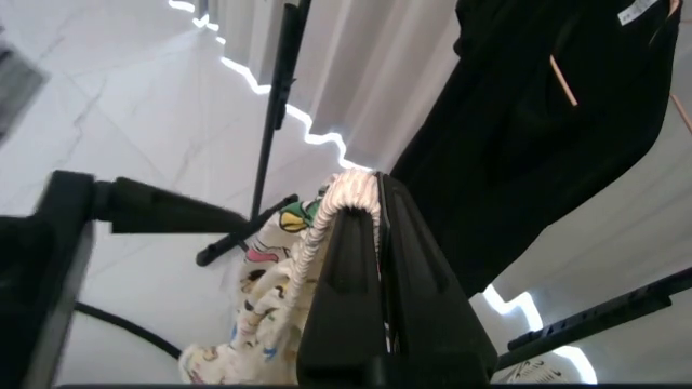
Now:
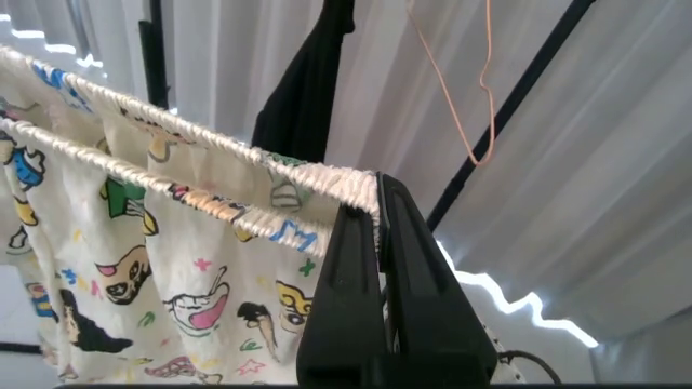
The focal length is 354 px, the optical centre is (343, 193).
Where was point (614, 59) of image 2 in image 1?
out of view
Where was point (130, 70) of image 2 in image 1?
[243, 39]
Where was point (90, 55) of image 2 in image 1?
[207, 15]
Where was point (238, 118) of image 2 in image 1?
[341, 110]
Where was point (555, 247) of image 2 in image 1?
out of view
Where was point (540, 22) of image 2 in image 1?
out of view
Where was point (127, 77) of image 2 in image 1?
[238, 45]
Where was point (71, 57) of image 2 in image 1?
[190, 16]
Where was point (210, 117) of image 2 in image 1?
[312, 103]
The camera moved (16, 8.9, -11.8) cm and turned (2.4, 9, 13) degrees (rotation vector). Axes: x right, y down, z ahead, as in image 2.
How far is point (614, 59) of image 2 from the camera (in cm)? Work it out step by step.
Match in image 1: out of view, so can't triangulate
Estimated depth ≈ 89.2 cm
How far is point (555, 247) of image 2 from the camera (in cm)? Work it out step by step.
Match in image 1: out of view, so can't triangulate
Estimated depth ≈ 124.2 cm
